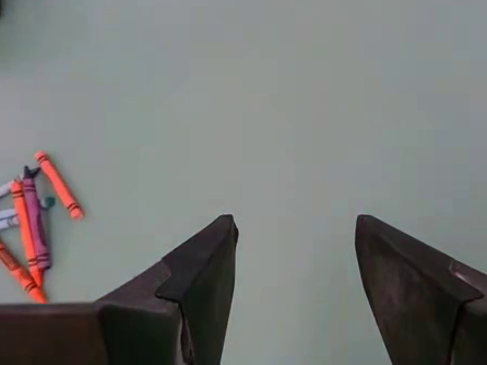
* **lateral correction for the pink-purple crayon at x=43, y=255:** 19.0 centimeters left.
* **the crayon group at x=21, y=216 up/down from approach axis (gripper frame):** 8.0 centimeters down.
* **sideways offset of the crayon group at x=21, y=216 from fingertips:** 21.3 centimeters left.
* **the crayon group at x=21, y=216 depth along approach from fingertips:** 16.6 centimeters.
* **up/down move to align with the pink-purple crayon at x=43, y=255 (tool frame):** 10.6 centimeters down.
